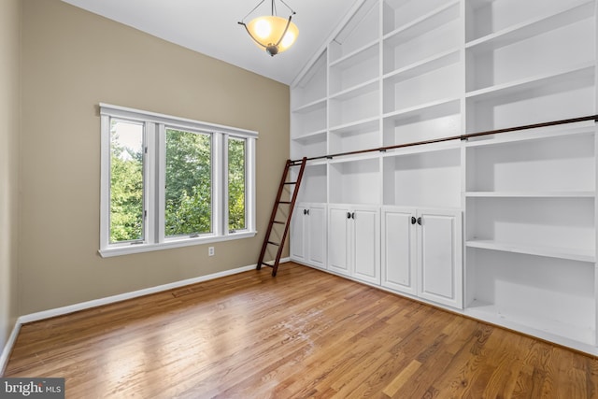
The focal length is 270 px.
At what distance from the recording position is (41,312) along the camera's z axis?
7.77 feet

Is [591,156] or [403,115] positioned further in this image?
[403,115]

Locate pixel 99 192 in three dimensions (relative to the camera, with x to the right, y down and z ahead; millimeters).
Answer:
(-1960, -73, 2662)

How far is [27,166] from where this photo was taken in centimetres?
231

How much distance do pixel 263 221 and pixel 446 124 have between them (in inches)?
104

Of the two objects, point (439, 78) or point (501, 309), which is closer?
point (501, 309)

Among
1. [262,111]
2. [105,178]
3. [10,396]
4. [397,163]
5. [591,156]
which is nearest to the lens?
[10,396]

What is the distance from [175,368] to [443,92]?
345 cm

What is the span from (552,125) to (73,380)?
3702 mm

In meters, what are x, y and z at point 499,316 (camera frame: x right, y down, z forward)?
(1.71, 1.00, 2.31)

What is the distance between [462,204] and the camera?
249 centimetres

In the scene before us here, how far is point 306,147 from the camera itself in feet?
14.8

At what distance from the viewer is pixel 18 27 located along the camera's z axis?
2193 millimetres

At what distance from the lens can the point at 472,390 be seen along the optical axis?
153 centimetres

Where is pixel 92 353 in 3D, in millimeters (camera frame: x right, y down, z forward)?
(-1434, 1069, 1878)

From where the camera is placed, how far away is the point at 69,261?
251cm

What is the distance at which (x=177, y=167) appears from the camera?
325cm

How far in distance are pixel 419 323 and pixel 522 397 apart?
0.87 meters

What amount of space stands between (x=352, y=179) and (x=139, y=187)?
2.66 meters

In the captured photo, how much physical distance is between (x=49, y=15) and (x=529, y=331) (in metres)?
4.81

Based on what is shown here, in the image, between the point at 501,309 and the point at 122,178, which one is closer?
the point at 501,309

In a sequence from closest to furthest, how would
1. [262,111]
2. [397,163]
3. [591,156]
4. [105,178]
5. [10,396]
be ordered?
[10,396]
[591,156]
[105,178]
[397,163]
[262,111]

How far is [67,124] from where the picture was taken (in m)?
2.48
